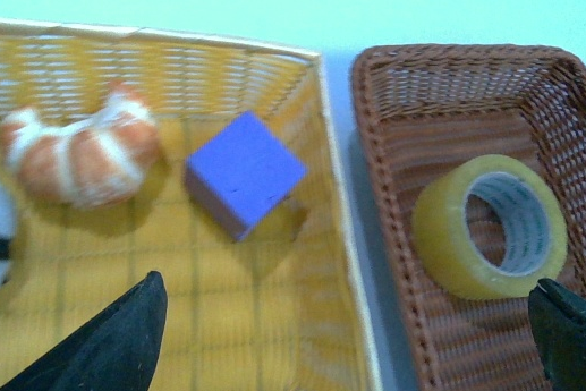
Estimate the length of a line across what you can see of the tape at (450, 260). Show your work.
Real size ≈ 12.1 cm
Edges: (425, 269), (554, 196)
Apparent size = sqrt((554 - 425)^2 + (269 - 196)^2) = 148 px
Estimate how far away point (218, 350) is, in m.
0.311
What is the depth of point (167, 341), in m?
0.304
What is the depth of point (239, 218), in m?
0.284
